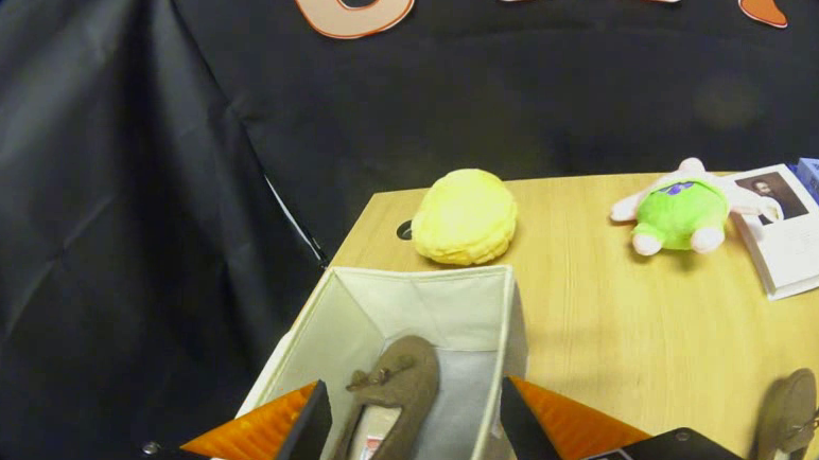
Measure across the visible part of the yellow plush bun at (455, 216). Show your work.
True span ≈ 14.6 cm
Opposite edges: (414, 216), (516, 216)
Span in the image = 516 − 414 = 102 px
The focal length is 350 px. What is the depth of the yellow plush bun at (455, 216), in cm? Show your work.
Depth = focal length × true span ÷ span in the image = 350 × 14.6 ÷ 102 = 50.1 cm
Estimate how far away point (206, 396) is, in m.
0.68
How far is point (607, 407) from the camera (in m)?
0.29
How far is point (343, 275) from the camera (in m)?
0.34
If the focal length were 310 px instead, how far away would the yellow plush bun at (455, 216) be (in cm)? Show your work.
Depth = focal length × true span ÷ span in the image = 310 × 14.6 ÷ 102 = 44.4 cm
